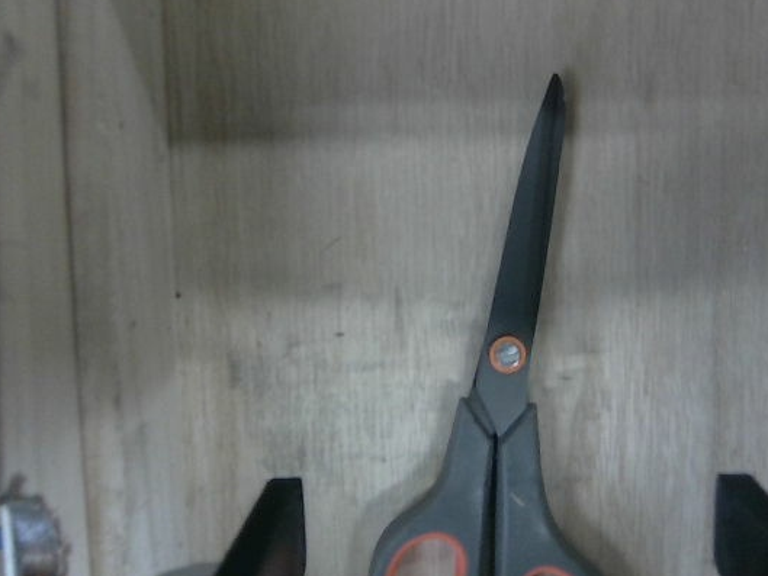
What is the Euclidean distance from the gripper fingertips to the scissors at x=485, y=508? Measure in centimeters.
3.9
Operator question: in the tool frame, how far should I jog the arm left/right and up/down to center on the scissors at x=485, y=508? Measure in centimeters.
0.3 to the left; 2.1 down
